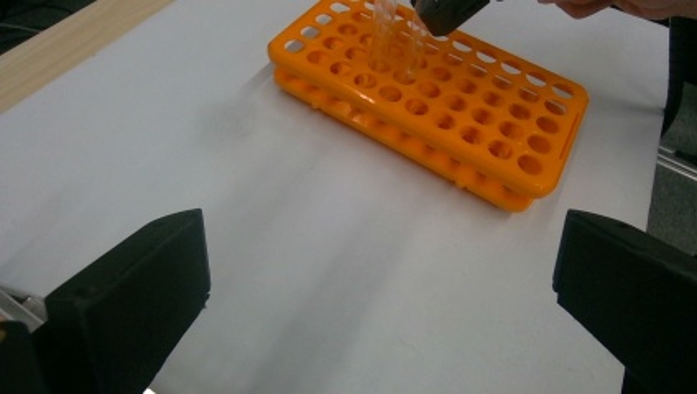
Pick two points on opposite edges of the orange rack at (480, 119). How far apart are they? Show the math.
Actual size ≈ 24.0 cm
Edges: (285, 30), (566, 158)
Apparent size = √((566 − 285)² + (158 − 30)²) = 309 px
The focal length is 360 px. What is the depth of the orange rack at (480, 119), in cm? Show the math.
Distance = focal length × actual size ÷ apparent size = 360 × 24.0 ÷ 309 = 28.0 cm
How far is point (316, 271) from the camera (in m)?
0.25
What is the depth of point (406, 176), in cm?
29.2
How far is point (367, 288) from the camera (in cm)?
24.5
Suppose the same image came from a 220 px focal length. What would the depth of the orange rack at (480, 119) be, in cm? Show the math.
Distance = focal length × actual size ÷ apparent size = 220 × 24.0 ÷ 309 = 17.1 cm
